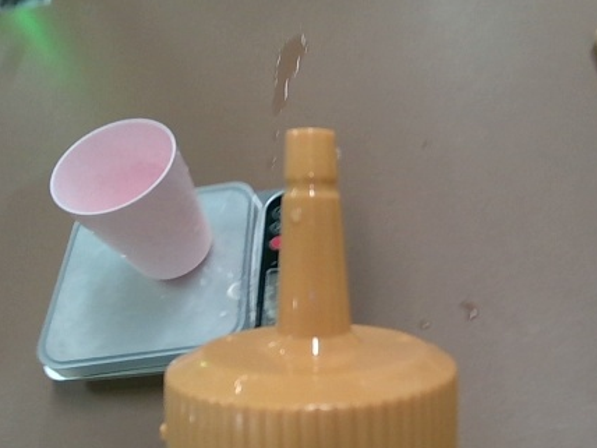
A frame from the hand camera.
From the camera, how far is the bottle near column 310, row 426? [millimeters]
The camera is 77mm from the bottle near column 310, row 426.
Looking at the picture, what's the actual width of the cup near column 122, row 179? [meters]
Best guess: 0.069m.
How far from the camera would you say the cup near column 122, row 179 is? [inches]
About 13.7in from the camera.
